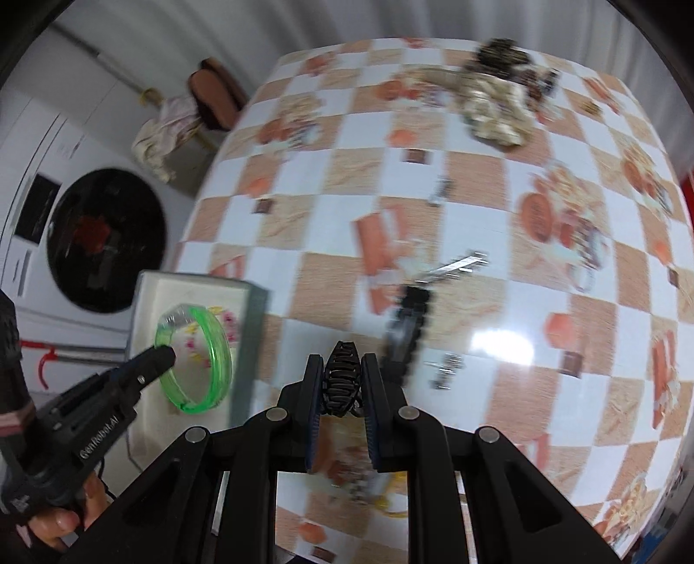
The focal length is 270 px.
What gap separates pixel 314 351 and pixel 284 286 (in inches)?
2.74

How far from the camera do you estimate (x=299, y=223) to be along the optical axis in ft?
0.88

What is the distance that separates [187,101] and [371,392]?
1006 millimetres

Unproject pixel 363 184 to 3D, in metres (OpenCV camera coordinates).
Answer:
(0.024, -0.114, 0.254)

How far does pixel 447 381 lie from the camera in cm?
19.2

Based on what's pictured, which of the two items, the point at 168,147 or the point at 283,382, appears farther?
the point at 168,147

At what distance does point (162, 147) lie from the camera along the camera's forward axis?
581mm

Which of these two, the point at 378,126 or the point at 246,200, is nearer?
the point at 378,126

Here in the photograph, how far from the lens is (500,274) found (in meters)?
0.19

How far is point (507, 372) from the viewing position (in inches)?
6.94

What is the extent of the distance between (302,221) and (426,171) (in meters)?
0.14

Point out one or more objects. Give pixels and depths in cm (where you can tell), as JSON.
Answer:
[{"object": "black hair clip", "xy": [409, 322], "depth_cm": 20.8}, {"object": "silver clip", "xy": [456, 265], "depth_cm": 20.9}, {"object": "washing machine", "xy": [104, 242]}, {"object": "checkered worktop", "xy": [477, 208], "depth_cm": 21.1}]

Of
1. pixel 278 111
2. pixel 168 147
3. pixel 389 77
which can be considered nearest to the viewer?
pixel 389 77

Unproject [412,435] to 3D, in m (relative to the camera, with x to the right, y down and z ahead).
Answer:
(0.021, 0.040, 0.068)

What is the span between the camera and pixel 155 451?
27.2 centimetres

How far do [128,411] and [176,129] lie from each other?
0.84m

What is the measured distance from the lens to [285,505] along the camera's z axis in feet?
0.68

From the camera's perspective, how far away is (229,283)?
252mm
